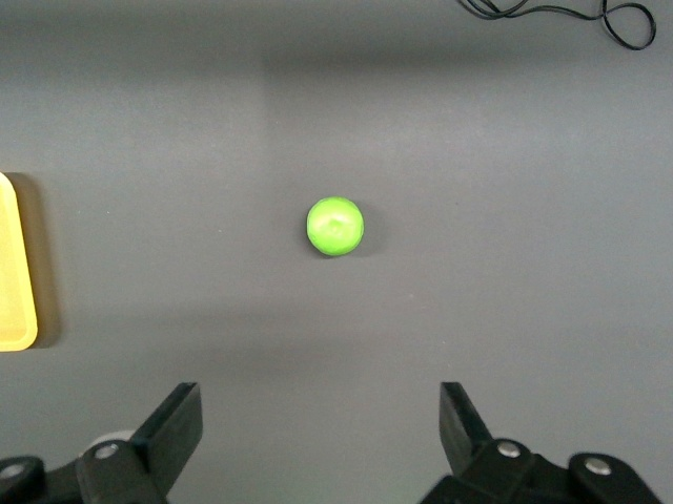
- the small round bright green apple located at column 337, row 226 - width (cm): 7.5
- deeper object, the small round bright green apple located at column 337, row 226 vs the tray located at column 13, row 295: tray
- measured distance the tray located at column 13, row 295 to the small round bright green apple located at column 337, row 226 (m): 0.505
